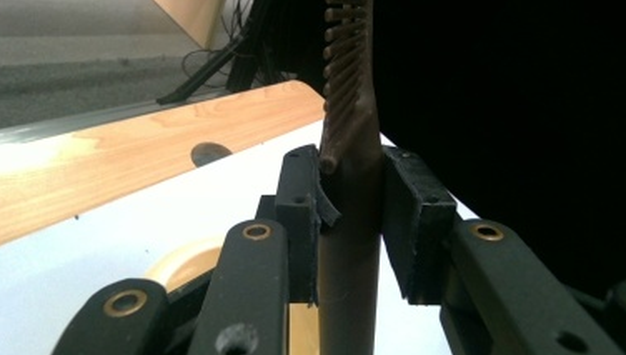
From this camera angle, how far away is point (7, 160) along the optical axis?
294 millimetres

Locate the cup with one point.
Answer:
(177, 265)

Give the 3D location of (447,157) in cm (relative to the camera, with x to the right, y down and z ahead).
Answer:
(44.4, -6.7, 119.8)

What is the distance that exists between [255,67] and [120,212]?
1335 millimetres

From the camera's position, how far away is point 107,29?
64.41 inches

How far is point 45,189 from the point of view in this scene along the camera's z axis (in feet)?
0.960

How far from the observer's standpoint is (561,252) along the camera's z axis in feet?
3.430

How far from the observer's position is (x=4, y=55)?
50.63 inches

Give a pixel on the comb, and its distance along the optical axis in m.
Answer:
(350, 162), 0.094 m

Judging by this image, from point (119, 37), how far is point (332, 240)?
1893mm

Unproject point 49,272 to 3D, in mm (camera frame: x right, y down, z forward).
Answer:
(-172, 62, 234)

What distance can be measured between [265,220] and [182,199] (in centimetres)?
26.1

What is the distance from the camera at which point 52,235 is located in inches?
9.83

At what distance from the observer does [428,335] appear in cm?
32.7

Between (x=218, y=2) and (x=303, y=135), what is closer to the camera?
(x=303, y=135)

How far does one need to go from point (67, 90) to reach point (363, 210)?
1.543m

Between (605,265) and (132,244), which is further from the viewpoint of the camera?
(605,265)

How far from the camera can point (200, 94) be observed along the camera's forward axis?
1.568m

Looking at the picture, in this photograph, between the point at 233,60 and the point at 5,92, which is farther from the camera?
the point at 233,60
